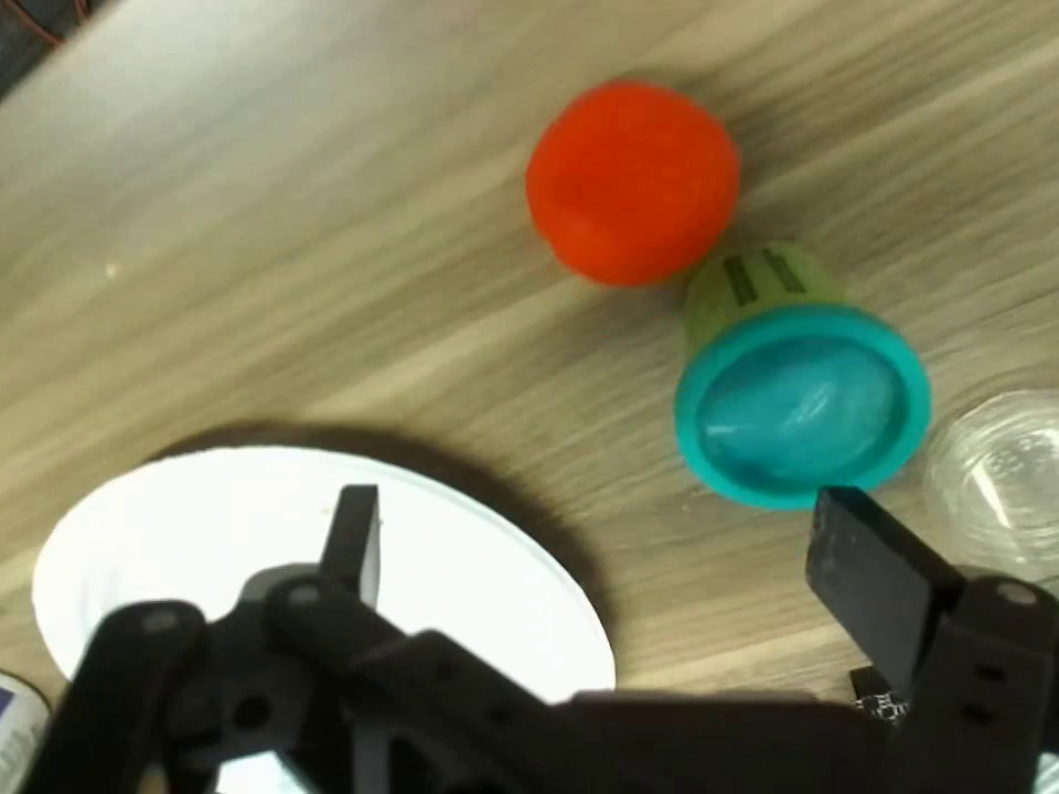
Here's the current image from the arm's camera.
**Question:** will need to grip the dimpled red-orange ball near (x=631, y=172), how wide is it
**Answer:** About 44 millimeters.

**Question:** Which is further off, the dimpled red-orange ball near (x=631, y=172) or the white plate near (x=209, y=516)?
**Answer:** The white plate.

